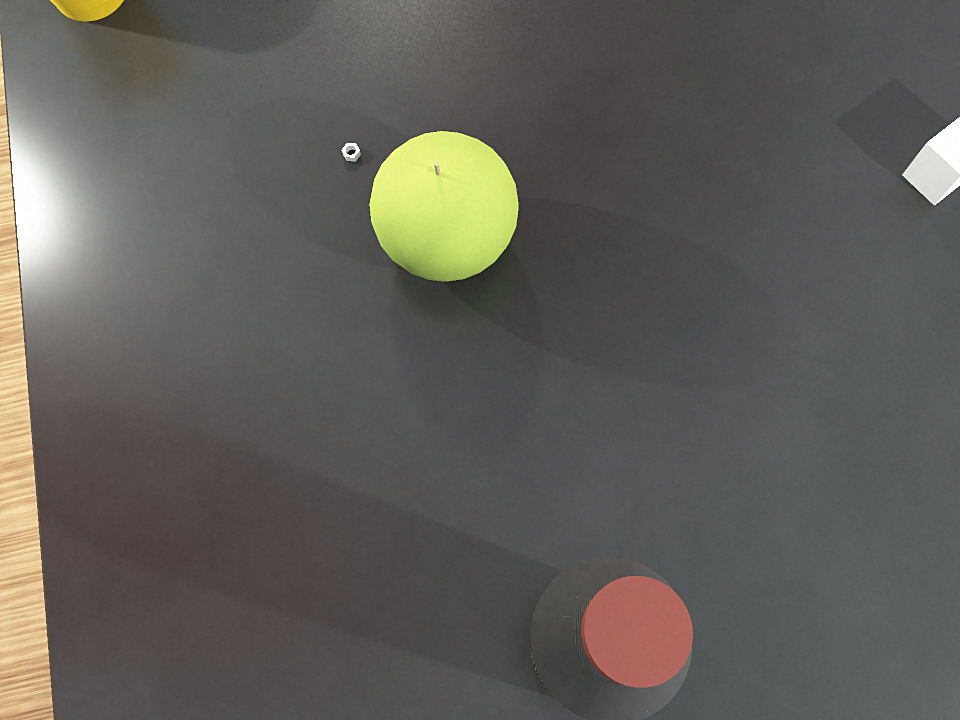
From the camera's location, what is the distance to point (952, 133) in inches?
20.46

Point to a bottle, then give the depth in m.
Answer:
(615, 638), 0.262 m

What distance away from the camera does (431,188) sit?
0.48 meters

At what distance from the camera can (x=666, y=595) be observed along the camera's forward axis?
0.868 feet

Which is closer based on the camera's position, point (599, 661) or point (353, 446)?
point (599, 661)

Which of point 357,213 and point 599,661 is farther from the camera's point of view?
point 357,213

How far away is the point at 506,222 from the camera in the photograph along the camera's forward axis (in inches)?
19.69

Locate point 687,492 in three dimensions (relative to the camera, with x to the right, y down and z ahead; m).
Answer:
(0.111, 0.071, 0.503)

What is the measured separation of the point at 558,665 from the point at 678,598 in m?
0.08

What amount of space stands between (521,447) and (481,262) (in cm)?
10.3

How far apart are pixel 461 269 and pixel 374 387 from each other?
3.35 inches

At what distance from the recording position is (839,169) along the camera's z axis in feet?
1.82

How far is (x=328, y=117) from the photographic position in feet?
1.92

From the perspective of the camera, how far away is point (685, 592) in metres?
0.49

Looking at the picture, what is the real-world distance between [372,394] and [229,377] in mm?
83

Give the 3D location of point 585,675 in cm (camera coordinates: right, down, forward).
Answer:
(3.5, 10.5, 31.4)

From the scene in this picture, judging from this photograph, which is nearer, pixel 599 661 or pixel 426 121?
pixel 599 661

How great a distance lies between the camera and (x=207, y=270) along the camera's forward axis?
0.56m
